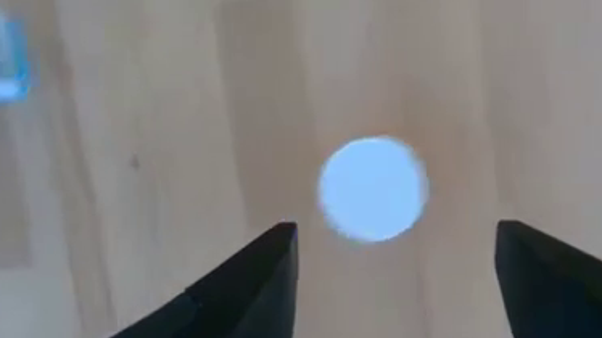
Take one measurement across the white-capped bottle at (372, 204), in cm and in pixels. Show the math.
True size ~ 4.2 cm
Edges: (372, 137), (372, 242)
Apparent size = 242 - 137 = 105 px
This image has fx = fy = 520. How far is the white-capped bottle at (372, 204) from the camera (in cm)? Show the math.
Depth = focal length * true size / apparent size = 520 * 4.2 / 105 = 20.8 cm
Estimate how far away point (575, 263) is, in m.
0.08
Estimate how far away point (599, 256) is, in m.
0.26
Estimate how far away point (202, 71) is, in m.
0.28
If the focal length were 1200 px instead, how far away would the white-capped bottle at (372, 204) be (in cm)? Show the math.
Depth = focal length * true size / apparent size = 1200 * 4.2 / 105 = 48.0 cm
